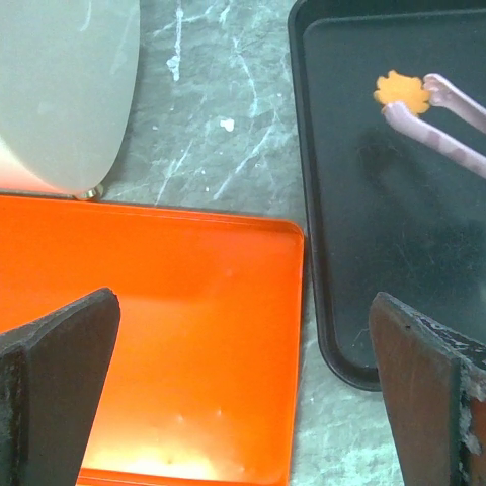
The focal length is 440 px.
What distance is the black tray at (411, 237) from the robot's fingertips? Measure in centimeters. Approximately 23.9 cm.
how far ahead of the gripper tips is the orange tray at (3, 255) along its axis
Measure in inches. 5.2 in ahead.
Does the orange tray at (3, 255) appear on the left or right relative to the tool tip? The answer is left.
